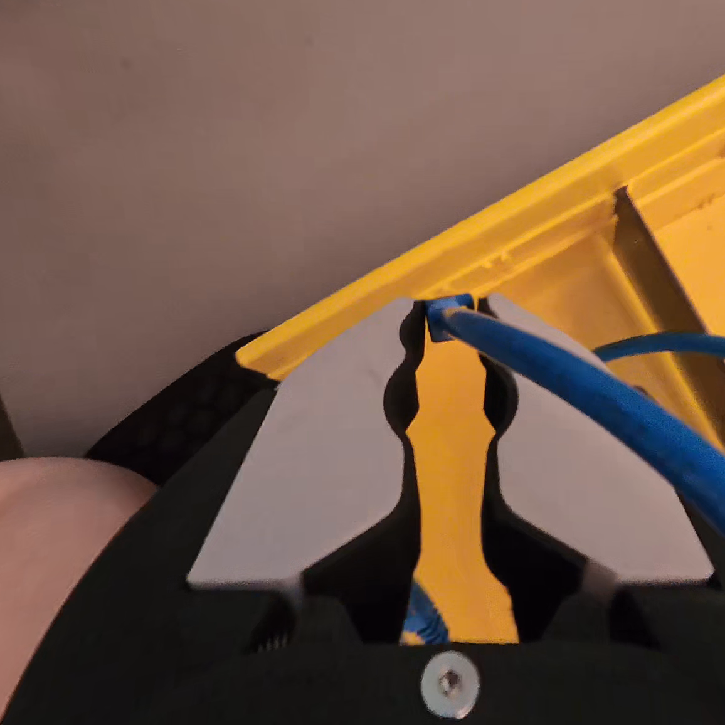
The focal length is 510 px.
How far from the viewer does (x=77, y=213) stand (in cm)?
34.6

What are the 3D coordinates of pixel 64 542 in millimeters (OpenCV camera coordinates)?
(-115, 72, 238)

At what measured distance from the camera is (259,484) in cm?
8.2

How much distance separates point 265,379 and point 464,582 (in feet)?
0.461

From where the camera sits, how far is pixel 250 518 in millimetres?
77

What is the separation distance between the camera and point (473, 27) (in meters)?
0.244

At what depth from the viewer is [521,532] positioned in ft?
0.223

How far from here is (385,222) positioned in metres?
0.265

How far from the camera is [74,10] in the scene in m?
0.347

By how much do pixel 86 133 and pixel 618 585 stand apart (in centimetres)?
38.5

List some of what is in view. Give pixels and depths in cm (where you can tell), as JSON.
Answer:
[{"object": "blue ethernet cord", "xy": [703, 467]}, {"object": "dark divider", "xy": [690, 317], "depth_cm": 14.4}]

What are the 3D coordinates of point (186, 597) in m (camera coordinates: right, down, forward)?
(-0.020, 0.029, 0.069)

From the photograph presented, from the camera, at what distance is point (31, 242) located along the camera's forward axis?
361mm

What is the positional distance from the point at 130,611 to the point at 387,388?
5.0 cm

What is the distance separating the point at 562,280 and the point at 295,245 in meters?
0.145
